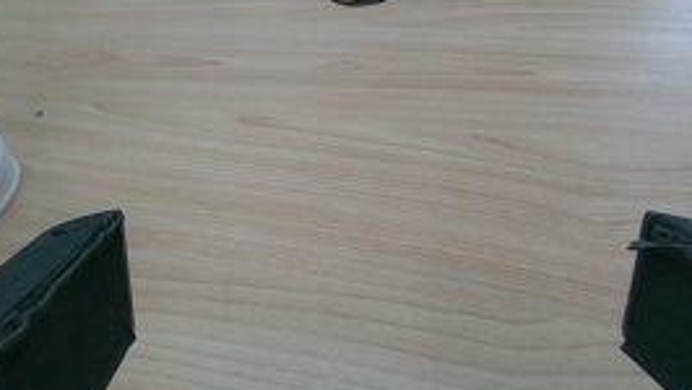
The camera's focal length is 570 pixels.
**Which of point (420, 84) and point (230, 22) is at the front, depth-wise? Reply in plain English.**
Point (420, 84), I think.

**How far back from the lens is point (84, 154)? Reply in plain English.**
Roughly 0.276 m from the viewpoint.

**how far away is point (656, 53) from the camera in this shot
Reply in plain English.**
Its depth is about 0.294 m.

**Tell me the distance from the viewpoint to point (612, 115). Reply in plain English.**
Roughly 0.259 m.

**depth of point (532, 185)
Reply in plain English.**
Around 0.230 m.

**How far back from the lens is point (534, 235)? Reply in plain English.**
Depth: 0.211 m.

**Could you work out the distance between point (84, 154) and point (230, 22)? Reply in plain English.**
Roughly 0.144 m in a straight line.

